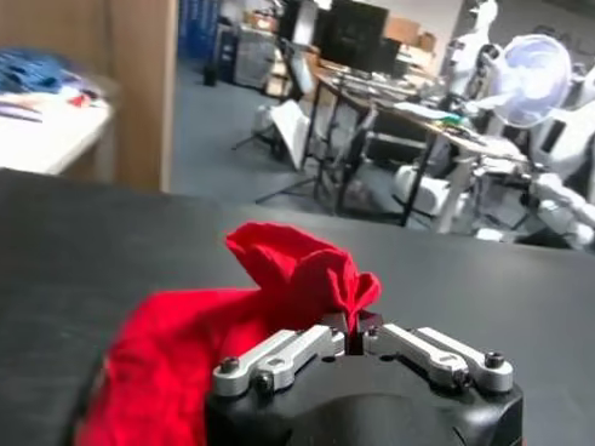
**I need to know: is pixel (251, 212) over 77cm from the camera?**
No.

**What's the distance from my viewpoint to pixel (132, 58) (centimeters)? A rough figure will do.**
107cm.

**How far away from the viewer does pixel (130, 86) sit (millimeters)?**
1101mm.

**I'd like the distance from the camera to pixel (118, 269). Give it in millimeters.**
434mm.

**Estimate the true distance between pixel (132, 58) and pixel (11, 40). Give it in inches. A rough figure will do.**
15in.

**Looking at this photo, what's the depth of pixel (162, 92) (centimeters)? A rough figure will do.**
94cm.

